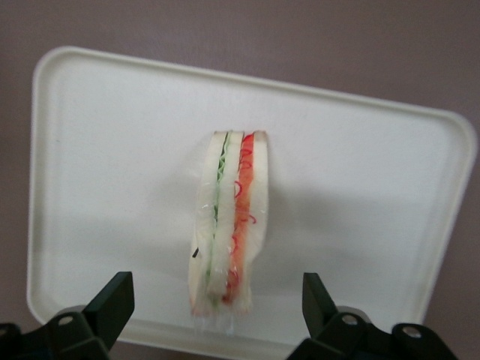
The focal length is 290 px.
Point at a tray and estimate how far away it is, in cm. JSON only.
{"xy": [105, 150], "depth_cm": 26.7}
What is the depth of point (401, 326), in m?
0.100
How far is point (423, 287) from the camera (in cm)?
28.4
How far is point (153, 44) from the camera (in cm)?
25.1
